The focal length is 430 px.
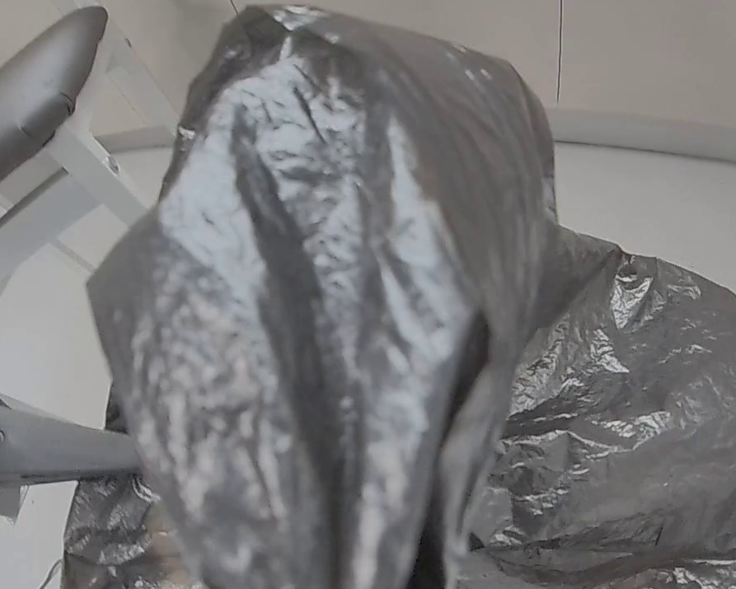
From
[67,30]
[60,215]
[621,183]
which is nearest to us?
[60,215]

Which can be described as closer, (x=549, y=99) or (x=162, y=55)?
(x=549, y=99)

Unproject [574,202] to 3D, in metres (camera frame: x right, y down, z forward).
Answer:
(0.310, -0.139, 0.600)

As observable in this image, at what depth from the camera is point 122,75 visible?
0.535 metres

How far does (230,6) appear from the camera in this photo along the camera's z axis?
1.809 feet

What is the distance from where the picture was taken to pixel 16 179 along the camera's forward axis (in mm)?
260

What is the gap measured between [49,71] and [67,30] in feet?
0.468

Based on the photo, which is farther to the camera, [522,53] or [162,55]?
[162,55]

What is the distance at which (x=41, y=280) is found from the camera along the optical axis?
0.887 m

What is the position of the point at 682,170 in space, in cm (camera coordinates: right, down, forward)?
(50.2, -19.8, 57.4)

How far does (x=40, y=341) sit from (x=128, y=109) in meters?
0.544

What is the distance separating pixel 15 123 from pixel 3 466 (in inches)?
8.93

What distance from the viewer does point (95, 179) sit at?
0.288 m

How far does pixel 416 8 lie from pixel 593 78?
0.250m

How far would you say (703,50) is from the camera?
39.2 centimetres

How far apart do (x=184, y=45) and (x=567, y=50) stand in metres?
0.603

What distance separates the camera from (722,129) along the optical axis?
46.7 centimetres

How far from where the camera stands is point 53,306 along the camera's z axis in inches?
32.39

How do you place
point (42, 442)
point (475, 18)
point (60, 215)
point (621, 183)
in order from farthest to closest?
point (621, 183), point (475, 18), point (60, 215), point (42, 442)

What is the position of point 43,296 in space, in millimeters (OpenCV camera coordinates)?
(-763, 4, 852)

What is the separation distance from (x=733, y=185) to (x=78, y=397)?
3.830 feet

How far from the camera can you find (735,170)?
1.793 ft

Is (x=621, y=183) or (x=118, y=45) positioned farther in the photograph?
(x=621, y=183)
